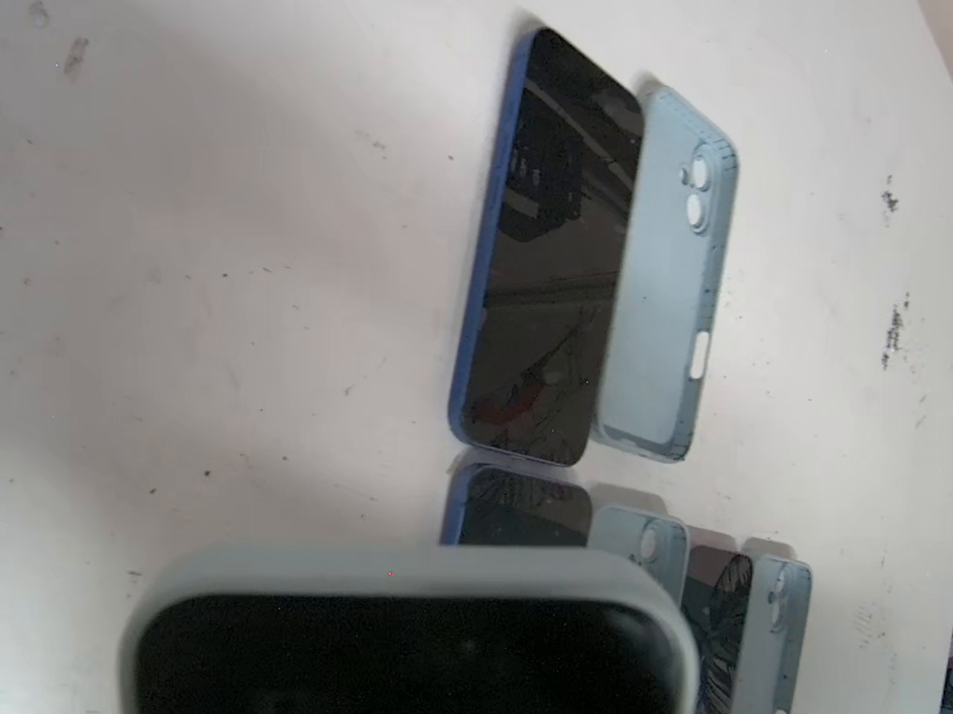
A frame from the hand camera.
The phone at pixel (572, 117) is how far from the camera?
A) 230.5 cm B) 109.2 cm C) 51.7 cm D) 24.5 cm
D) 24.5 cm

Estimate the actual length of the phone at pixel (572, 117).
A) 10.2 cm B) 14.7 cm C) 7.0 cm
B) 14.7 cm

